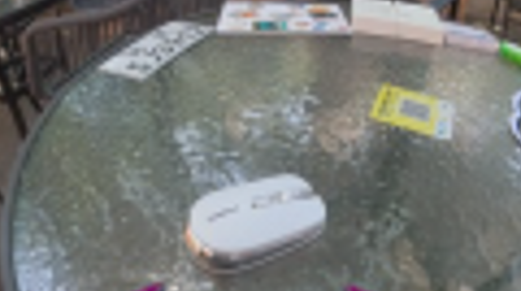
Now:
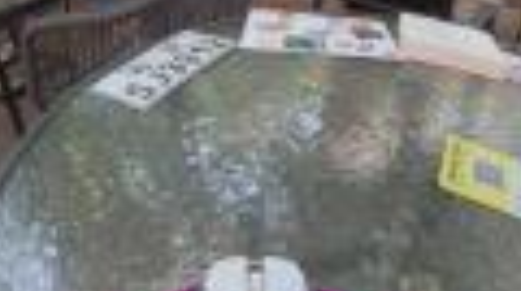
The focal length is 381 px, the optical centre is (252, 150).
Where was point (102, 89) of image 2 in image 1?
[105, 69]
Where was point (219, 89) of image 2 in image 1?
[202, 66]
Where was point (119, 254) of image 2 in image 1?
[131, 170]
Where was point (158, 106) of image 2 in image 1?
[153, 77]
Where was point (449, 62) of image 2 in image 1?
[393, 33]
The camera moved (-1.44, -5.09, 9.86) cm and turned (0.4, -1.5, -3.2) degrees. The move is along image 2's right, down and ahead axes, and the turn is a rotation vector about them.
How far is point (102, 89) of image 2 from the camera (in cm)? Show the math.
Same point in image 1: (105, 69)
Lens distortion: too large to triangulate
Depth: about 37.8 cm
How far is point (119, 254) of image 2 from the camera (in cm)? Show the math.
Same point in image 1: (131, 170)
Lens distortion: too large to triangulate
Depth: about 22.1 cm
